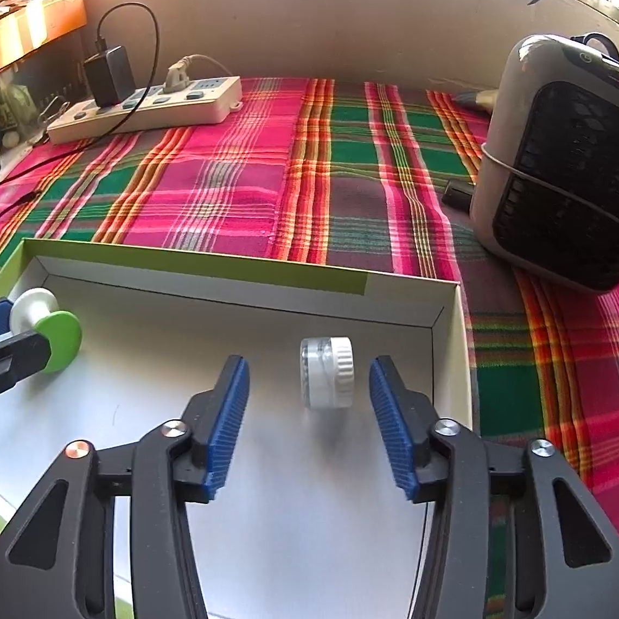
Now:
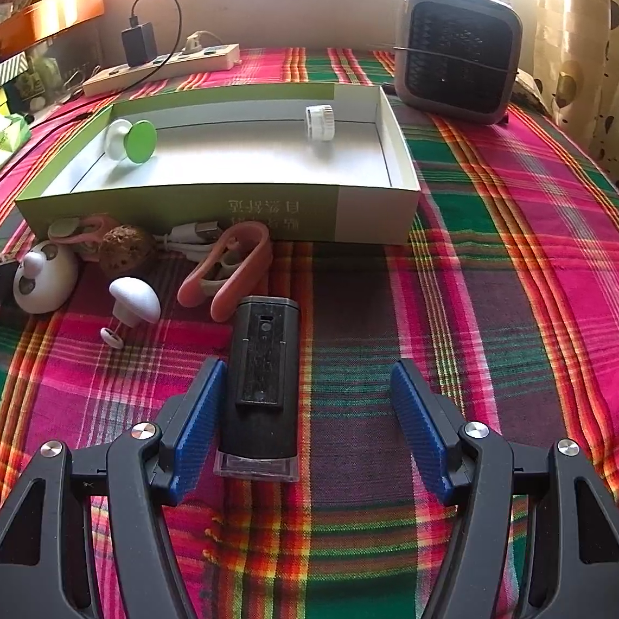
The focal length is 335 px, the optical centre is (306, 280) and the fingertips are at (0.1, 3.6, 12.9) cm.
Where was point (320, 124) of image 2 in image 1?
[327, 390]
